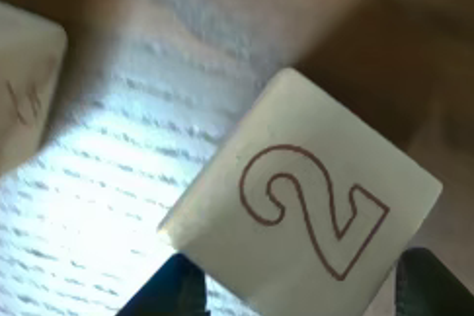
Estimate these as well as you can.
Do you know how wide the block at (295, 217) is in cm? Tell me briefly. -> About 3.1 centimetres.
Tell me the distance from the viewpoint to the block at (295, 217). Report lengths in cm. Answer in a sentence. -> That's 9.2 centimetres.
